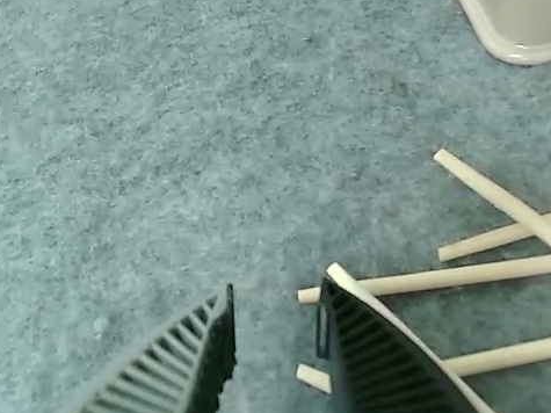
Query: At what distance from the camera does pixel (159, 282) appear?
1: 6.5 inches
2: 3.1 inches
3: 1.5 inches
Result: 1
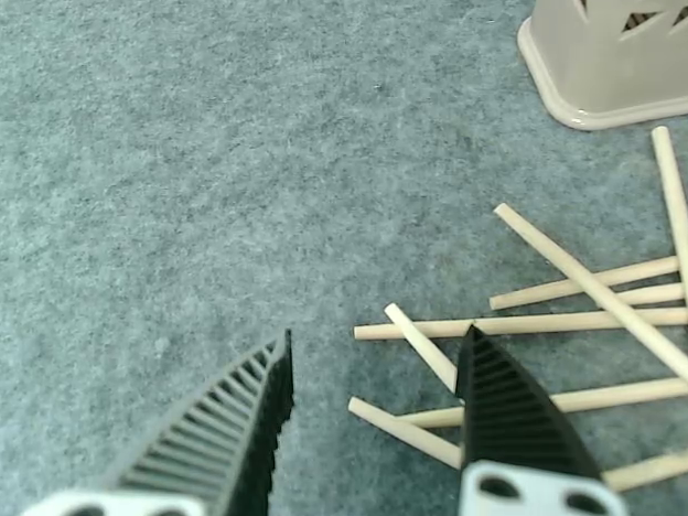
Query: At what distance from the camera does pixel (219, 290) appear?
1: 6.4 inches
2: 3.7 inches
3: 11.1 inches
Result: 1
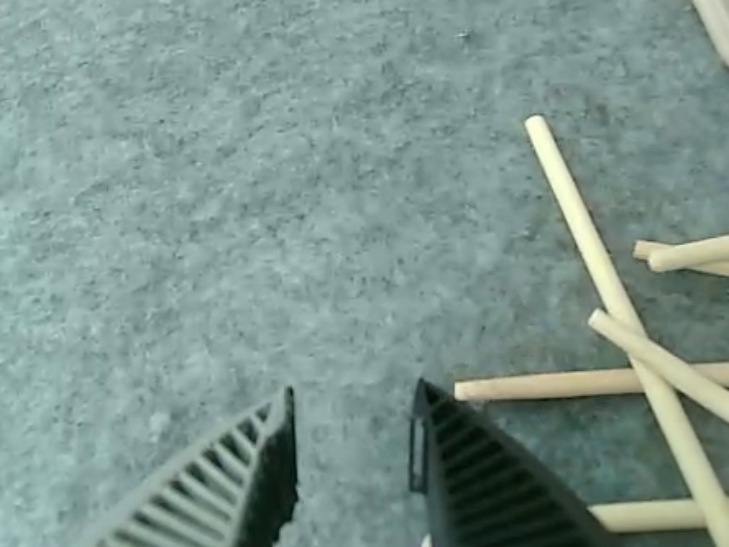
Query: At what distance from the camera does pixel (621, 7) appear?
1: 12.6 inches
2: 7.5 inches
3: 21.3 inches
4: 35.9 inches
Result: 2
